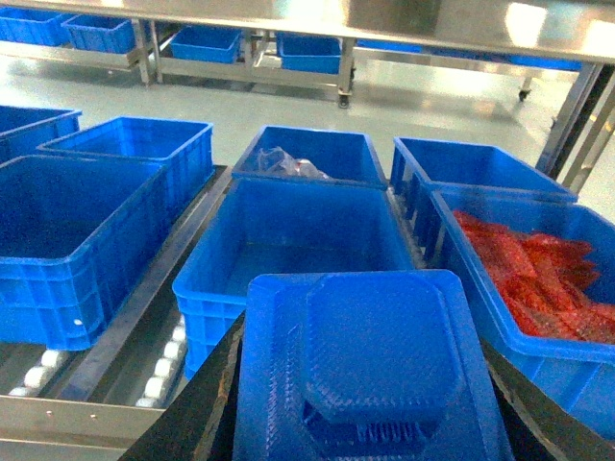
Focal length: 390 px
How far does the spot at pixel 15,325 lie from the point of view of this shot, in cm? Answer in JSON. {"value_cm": 54.7}
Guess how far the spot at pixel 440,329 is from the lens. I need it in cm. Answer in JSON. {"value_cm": 7.2}
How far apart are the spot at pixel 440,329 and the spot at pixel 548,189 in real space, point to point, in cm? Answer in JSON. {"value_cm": 104.4}
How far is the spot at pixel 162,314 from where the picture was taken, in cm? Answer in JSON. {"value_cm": 66.6}
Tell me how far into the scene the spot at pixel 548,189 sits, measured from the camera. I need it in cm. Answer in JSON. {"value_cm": 95.1}
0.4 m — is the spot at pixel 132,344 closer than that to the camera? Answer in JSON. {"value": false}
